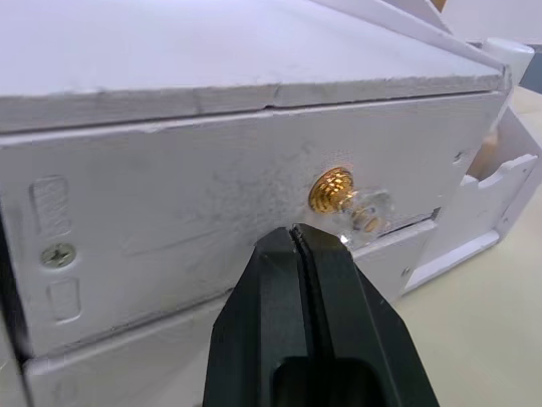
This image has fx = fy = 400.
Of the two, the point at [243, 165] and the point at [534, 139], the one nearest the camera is the point at [243, 165].
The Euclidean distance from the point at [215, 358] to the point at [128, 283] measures 2.9 centimeters.
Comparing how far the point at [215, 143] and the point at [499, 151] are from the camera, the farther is the point at [499, 151].
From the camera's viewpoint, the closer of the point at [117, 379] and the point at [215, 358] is the point at [215, 358].
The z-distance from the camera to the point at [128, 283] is 8.2 centimeters.
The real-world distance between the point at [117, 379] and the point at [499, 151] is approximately 24.2 centimeters.
